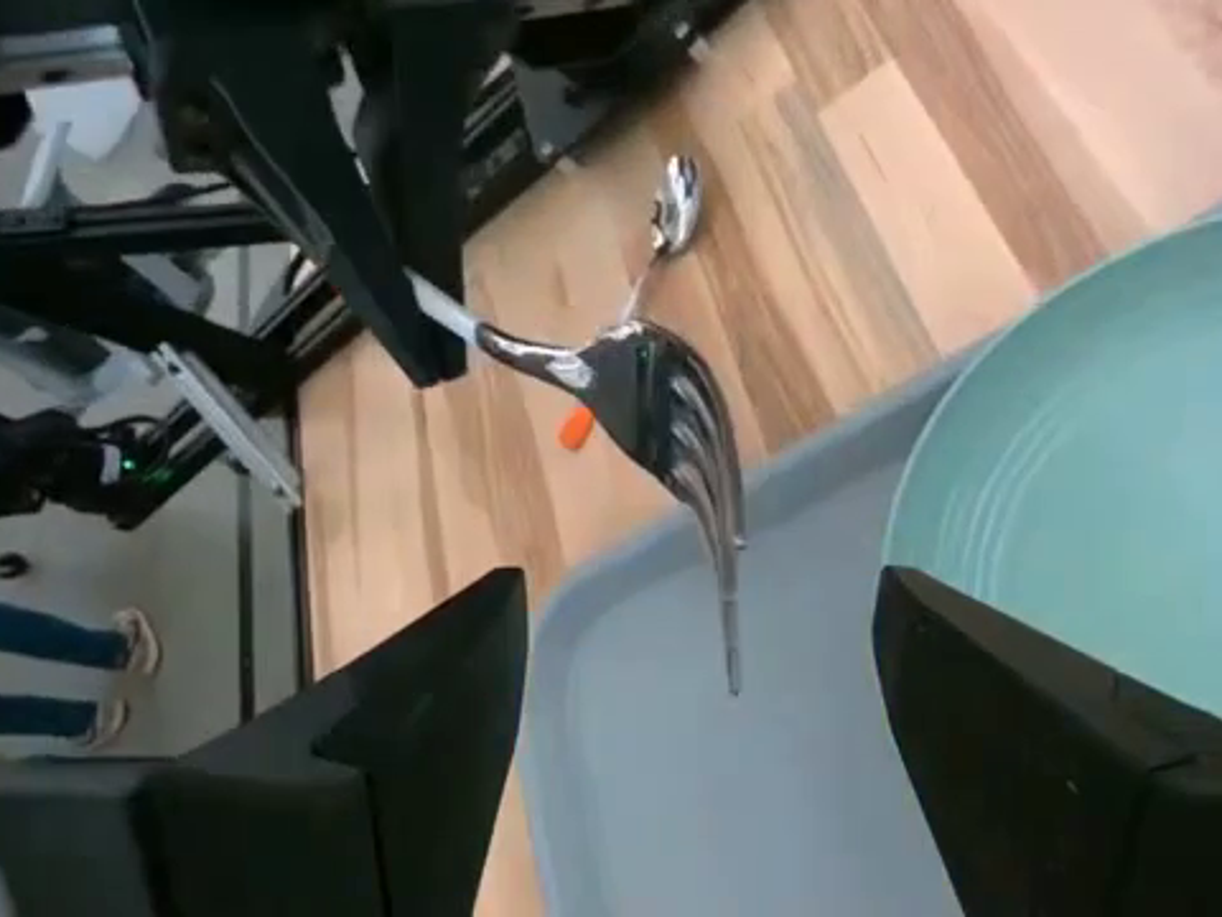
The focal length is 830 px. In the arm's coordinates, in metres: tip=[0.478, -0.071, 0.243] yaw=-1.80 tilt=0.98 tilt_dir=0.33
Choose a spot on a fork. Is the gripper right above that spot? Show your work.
Fork: pixel (635, 373)
Going straight down, the gripper lands at: (1085, 741)
Error right in the picture ≈ -0.011 m
Error up in the picture ≈ 0.040 m
Picture right, in the arm's axes = (cos(yaw), sin(yaw)) = (cos(-1.80), sin(-1.80)) = (-0.227, -0.974)
Picture up, in the arm's axes = (-sin(yaw), cos(yaw)) = (0.974, -0.227)
Move = error right · picture right + error up · picture up = -0.011 · (-0.227, -0.974) + 0.040 · (0.974, -0.227) = (0.041, 0.002) m
Target = tip + move = (0.478, -0.071) + (0.041, 0.002) = (0.519, -0.069) m
Length of the move = √(0.041² + 0.002²) = 0.041 m
Lined up (within 0.02 m)? 0.041 ≥ 0.02, so no
